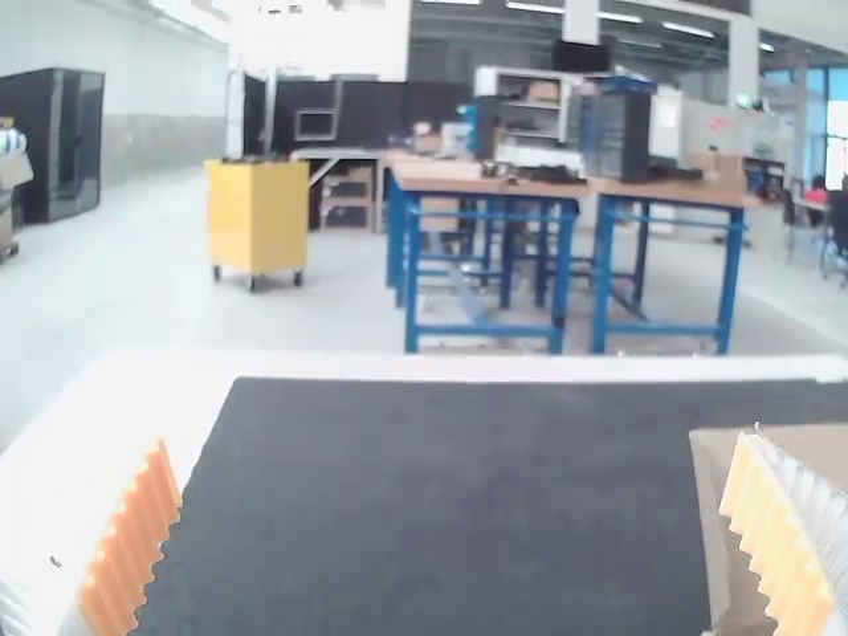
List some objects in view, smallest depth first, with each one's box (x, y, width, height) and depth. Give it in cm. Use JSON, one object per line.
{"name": "cardboard box", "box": [689, 424, 159, 212], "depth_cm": 37.4}
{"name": "black mat", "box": [135, 379, 713, 257], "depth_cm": 66.9}
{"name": "black computer tower", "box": [591, 91, 61, 92], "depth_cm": 304.4}
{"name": "blue workbench", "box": [386, 170, 201, 184], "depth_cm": 340.3}
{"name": "blue workbench", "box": [591, 184, 155, 170], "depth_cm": 340.8}
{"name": "black computer tower", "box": [474, 95, 27, 67], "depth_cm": 411.0}
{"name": "white shelf unit", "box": [474, 66, 106, 81], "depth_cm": 465.2}
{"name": "yellow tool cart", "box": [205, 159, 104, 133], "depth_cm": 477.1}
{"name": "cardboard box", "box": [527, 81, 33, 21], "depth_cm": 499.3}
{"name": "cardboard box", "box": [415, 134, 26, 20], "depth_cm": 530.7}
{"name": "black computer tower", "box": [0, 69, 105, 155], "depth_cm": 631.6}
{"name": "black chair", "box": [782, 189, 21, 71], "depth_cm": 712.8}
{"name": "cardboard box", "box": [347, 166, 27, 17], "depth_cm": 745.2}

